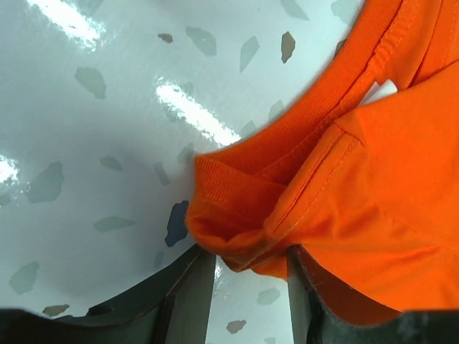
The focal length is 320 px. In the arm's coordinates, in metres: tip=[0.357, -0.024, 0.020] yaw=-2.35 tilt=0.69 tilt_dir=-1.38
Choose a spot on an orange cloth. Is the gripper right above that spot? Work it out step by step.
Orange cloth: pixel (399, 188)
Going straight down, the gripper lands at: (249, 246)
Gap right in the picture ~ 0.099 m
Gap up in the picture ~ 0.015 m
Picture right, in the arm's axes = (cos(yaw), sin(yaw)) = (cos(-2.35), sin(-2.35)) = (-0.703, -0.711)
Picture up, in the arm's axes = (-sin(yaw), cos(yaw)) = (0.711, -0.703)
Move = gap right * picture right + gap up * picture up = 0.099 * (-0.703, -0.711) + 0.015 * (0.711, -0.703) = (-0.059, -0.081) m
Goal = tip + move = (0.357, -0.024) + (-0.059, -0.081) = (0.298, -0.105) m
Distance to move = sqrt((-0.059)**2 + (-0.081)**2) = 0.100 m
Lined up (within 0.02 m)? 0.100 >= 0.02, so no
